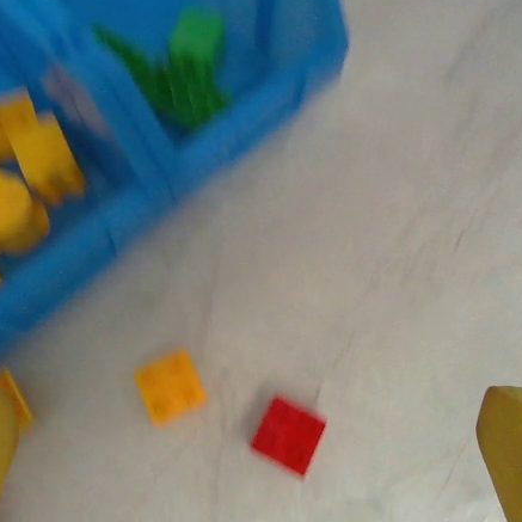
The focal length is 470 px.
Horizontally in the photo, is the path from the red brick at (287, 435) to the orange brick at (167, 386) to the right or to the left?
left
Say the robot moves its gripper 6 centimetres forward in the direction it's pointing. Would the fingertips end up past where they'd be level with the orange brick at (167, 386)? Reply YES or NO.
NO
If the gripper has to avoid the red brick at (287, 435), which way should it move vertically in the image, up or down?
up
